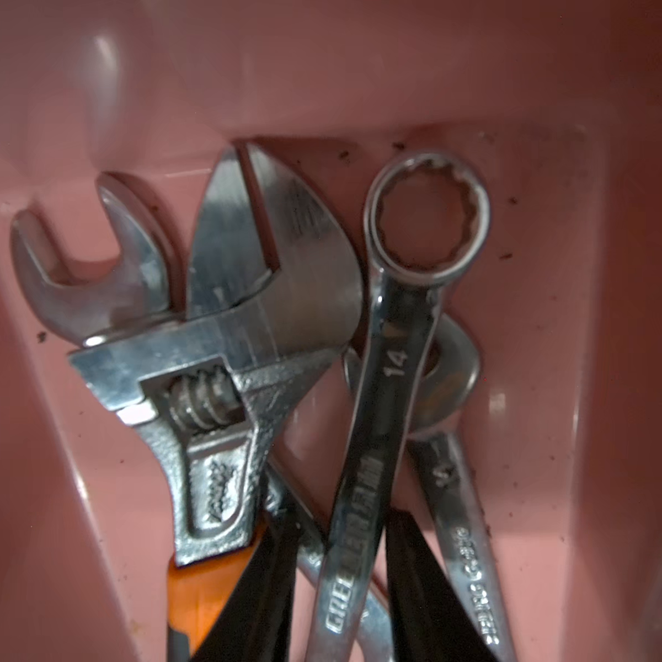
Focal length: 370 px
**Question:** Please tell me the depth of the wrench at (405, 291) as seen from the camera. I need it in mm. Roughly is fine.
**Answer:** Approximately 76 millimeters.

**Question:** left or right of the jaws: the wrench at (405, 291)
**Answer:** Right.

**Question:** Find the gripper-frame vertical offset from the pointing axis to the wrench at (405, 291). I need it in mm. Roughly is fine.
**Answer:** Up 60 millimeters.

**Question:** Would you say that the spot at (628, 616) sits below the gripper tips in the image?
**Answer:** Yes.

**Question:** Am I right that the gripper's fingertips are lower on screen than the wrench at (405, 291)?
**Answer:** Yes.

